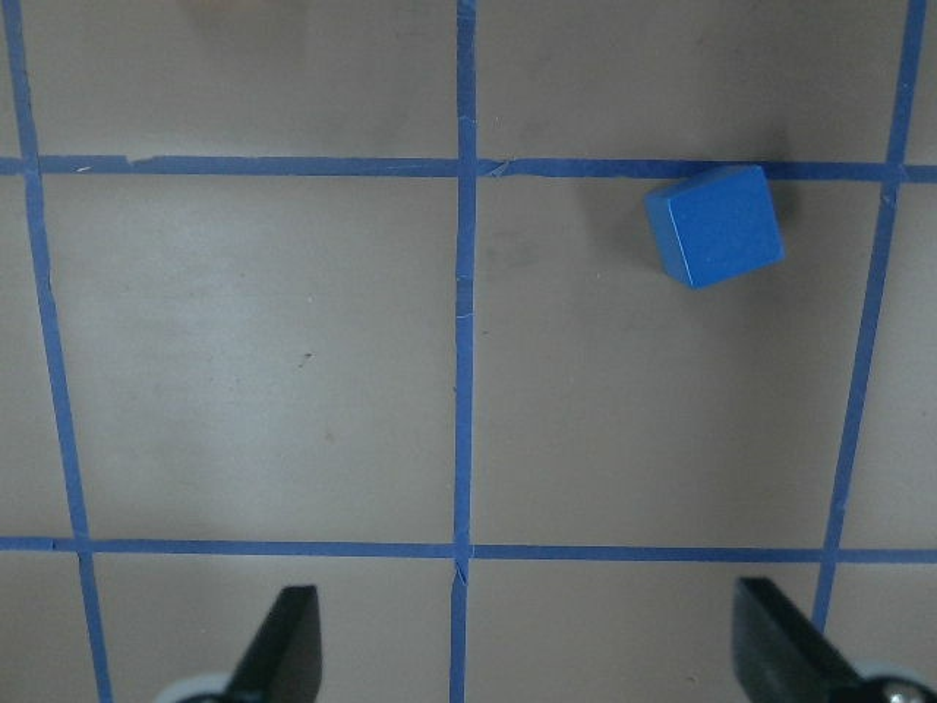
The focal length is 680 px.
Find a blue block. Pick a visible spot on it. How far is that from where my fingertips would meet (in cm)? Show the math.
Where the fingertips would meet: pixel (521, 596), depth ~ 16.0 cm
Blue block: pixel (713, 223), depth ~ 33.7 cm
Ahead = object depth - fingertip depth = 33.7 - 16.0 = 17.7 cm
Right of the fingertips ~ 10.8 cm
Down from the fingertips ~ -12.1 cm
Straight-line distance = sqrt(ahead**2 + right**2 + down**2) = sqrt(17.7**2 + 10.8**2 + (-12.1)**2) = 24.0 cm
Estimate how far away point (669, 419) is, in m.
0.417
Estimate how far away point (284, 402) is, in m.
0.416
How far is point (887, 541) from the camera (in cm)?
43.6
